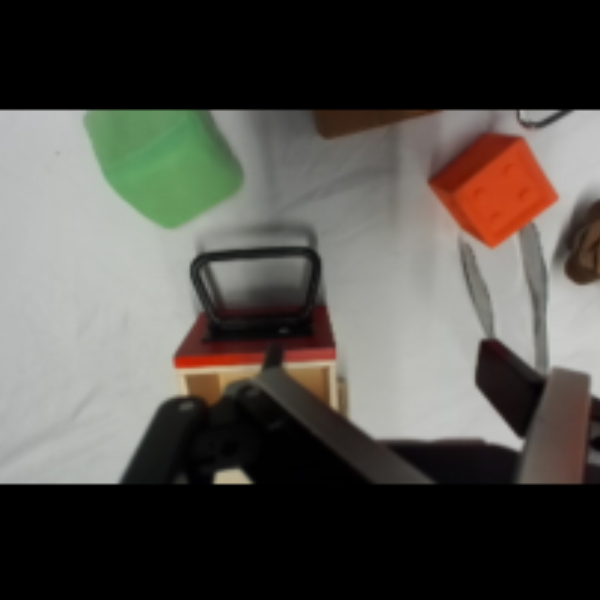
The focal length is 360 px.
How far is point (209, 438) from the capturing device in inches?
3.92

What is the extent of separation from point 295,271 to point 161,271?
11.9cm

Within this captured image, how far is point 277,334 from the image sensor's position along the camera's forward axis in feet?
0.937

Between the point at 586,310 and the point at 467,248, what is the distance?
0.512 feet

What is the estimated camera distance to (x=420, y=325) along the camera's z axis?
0.351 meters

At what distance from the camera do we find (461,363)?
0.371 meters

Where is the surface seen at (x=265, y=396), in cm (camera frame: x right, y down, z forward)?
(-1.0, 2.8, 10.2)

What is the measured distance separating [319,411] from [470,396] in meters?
0.359

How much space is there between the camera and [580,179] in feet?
0.964

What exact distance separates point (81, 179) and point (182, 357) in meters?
0.166

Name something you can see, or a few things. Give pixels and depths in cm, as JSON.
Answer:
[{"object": "orange cube", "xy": [491, 188], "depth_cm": 24.8}, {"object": "green block", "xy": [164, 164], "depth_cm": 24.2}, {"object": "white counter", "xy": [66, 337], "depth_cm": 35.0}, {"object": "drawer", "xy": [259, 343], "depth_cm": 27.5}]

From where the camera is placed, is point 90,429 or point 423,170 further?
point 90,429

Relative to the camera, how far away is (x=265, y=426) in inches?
3.80

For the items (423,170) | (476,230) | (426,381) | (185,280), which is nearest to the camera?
(476,230)

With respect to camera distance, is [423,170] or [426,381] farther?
[426,381]

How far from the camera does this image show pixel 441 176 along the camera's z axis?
0.282 metres

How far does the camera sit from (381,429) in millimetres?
407

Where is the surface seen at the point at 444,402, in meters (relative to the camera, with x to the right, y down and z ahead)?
(0.159, 0.114, 0.392)
